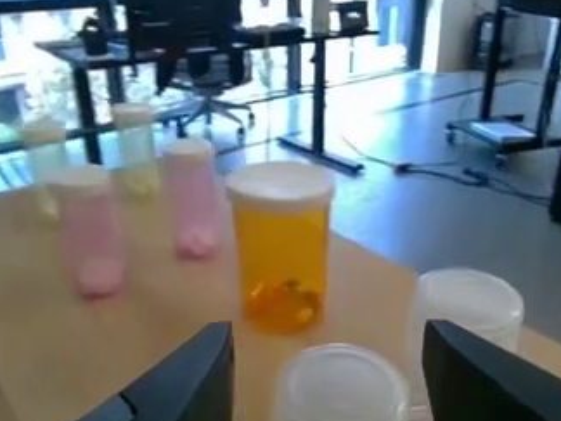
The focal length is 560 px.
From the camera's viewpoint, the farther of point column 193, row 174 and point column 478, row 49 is point column 478, row 49.
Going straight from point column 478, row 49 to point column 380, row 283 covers 5.07 metres.
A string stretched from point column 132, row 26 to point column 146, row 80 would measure 1.39 metres.
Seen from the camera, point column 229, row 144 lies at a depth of 3.47 metres.
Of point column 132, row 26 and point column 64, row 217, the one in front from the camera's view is point column 64, row 217.
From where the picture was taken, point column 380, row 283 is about 0.29 metres away.
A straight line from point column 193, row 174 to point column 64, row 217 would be 0.07 metres long.
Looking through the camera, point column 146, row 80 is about 3.52 metres away.
